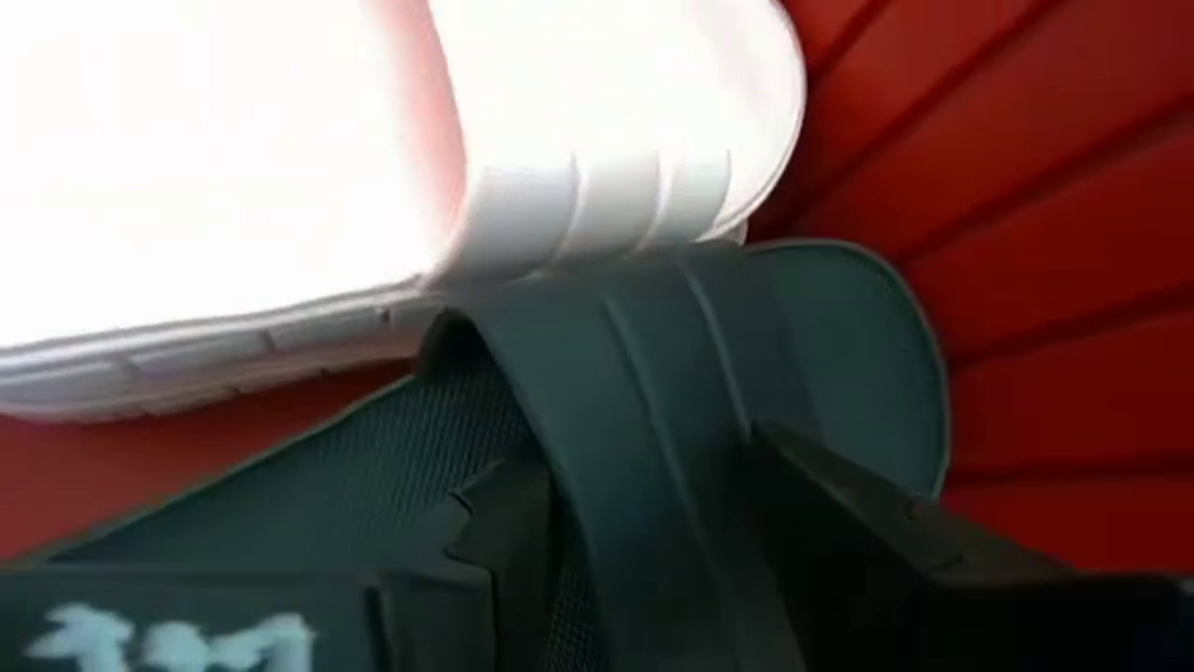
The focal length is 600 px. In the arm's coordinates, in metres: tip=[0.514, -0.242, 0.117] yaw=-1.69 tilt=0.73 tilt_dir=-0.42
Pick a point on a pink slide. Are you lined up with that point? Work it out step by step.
Pink slide: at (375, 150)
Where the gripper would land if it went straight down: (658, 440)
Error right in the picture ≈ -0.057 m
Error up in the picture ≈ 0.064 m
Picture right, in the arm's axes = (cos(yaw), sin(yaw)) = (cos(-1.69), sin(-1.69)) = (-0.119, -0.993)
Picture up, in the arm's axes = (-sin(yaw), cos(yaw)) = (0.993, -0.119)
Move = error right × picture right + error up × picture up = -0.057 × (-0.119, -0.993) + 0.064 × (0.993, -0.119) = (0.070, 0.049) m
New position = tip + move = (0.514, -0.242) + (0.070, 0.049) = (0.584, -0.193) m
Length of the move = √(0.070² + 0.049²) = 0.085 m
Lined up (within 0.02 m)? 0.085 ≥ 0.02, so no
